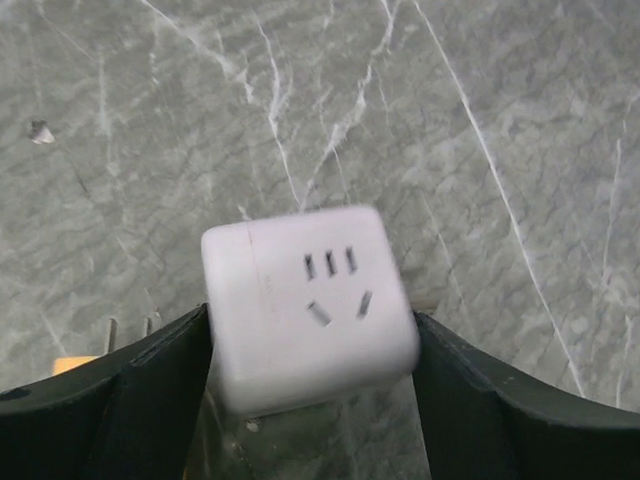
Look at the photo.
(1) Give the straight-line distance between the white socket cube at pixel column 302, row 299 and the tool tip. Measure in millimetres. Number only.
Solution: 27
